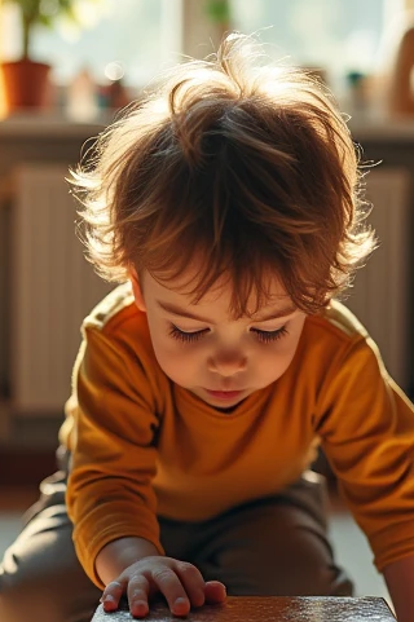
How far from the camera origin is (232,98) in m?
0.98

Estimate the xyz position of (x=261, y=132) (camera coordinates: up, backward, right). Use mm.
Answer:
(131, -948, 41)

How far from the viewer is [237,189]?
2.99ft

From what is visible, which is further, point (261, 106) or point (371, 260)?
point (371, 260)

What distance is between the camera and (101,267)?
111 cm

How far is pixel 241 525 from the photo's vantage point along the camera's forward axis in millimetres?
1185

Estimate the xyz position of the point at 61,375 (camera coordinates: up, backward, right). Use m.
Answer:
(-0.13, -2.45, -0.28)

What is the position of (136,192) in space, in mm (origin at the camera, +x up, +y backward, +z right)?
(89, -963, -53)

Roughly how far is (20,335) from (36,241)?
0.18 meters

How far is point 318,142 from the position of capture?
97cm

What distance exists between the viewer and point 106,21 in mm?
2693

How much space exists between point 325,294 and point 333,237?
0.15 ft

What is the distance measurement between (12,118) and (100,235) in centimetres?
150

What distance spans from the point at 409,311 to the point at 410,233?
0.16 meters

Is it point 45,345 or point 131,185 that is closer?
point 131,185

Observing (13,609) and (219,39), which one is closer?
(13,609)

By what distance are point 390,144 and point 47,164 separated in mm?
705

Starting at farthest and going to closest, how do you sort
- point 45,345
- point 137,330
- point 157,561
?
point 45,345 > point 137,330 > point 157,561

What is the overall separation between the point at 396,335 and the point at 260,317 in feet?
5.40

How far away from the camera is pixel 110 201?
1.01m

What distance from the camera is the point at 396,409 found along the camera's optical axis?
1.09 meters

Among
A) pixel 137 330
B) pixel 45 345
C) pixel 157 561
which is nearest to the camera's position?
pixel 157 561

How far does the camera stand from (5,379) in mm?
2574
